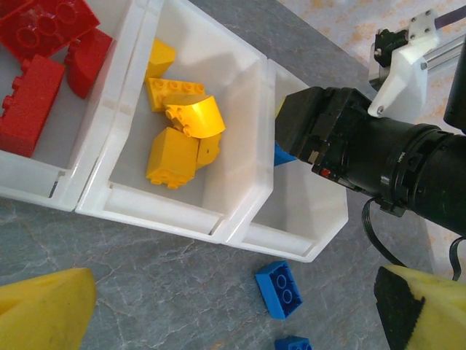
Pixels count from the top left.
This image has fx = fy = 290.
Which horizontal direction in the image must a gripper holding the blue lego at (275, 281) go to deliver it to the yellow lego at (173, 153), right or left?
Left.
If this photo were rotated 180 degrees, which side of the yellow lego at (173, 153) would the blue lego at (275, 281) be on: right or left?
Left.
